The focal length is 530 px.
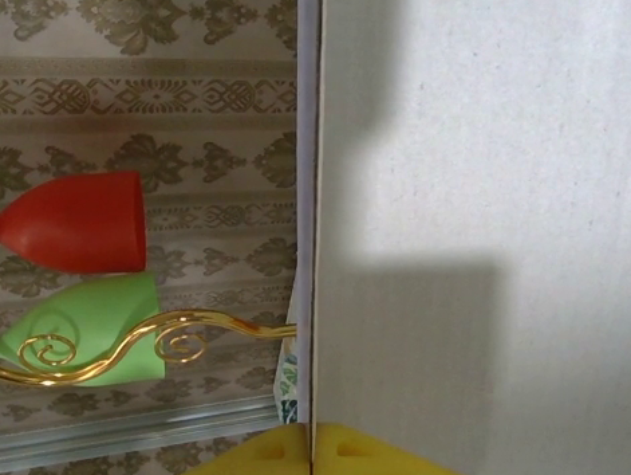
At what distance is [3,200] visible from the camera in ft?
1.532

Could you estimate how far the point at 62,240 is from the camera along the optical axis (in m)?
0.382

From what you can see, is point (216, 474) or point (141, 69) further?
point (141, 69)

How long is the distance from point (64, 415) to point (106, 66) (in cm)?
56.6

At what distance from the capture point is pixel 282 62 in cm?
44.0

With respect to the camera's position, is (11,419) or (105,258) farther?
(11,419)

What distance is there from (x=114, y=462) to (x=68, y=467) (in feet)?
0.215

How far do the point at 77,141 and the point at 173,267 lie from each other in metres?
0.189

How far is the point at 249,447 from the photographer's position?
0.080m

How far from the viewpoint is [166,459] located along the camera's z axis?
79.4cm

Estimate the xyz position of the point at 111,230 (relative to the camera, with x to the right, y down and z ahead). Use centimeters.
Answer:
(-15.1, -0.5, 38.5)

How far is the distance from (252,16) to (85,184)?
181 mm

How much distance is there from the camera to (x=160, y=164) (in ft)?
1.584

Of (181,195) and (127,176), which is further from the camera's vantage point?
(181,195)

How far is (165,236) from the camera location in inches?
21.63

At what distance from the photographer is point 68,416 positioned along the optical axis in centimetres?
75.8

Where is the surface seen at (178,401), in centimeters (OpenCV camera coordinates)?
(-21.4, 25.7, 80.6)

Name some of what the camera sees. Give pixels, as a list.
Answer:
- upright white panel [515,200]
